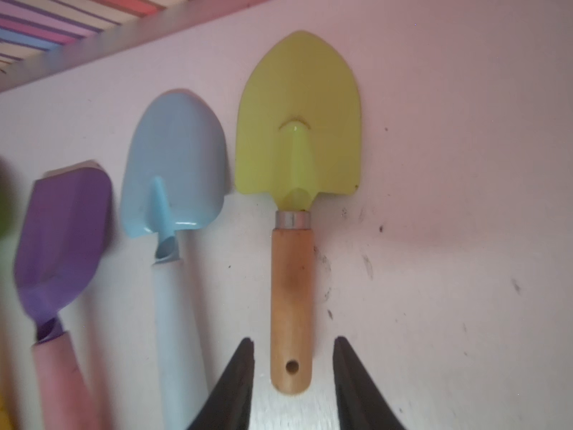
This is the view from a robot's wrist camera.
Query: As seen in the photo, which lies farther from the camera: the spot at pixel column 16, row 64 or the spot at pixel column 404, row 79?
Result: The spot at pixel column 16, row 64
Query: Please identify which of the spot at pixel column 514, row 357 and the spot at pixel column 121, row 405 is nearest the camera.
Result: The spot at pixel column 514, row 357
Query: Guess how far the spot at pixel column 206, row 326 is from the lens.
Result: 15.3 centimeters
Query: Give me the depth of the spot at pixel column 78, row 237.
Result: 15.1 centimeters
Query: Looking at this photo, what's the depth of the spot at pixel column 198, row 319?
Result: 15.4 centimeters
